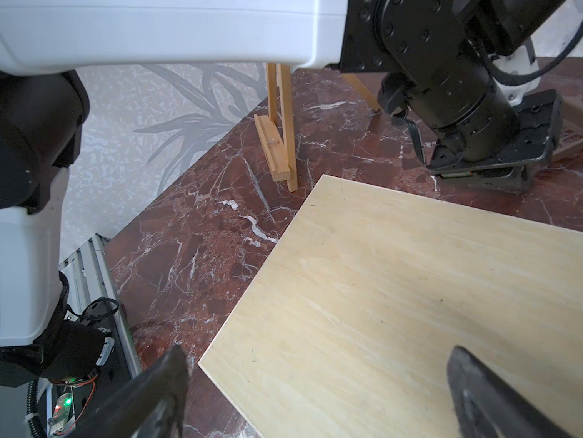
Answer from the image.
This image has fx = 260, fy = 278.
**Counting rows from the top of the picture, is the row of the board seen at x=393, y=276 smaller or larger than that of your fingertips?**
smaller

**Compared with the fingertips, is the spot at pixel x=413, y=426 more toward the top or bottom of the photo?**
bottom

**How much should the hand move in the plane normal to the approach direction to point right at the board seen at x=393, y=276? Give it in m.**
0.086 meters to the right and 0.104 meters down

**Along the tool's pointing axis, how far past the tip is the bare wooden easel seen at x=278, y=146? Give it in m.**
roughly 0.377 meters

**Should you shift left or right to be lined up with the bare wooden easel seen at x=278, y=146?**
left

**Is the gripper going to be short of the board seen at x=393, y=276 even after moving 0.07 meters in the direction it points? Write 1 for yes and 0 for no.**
1

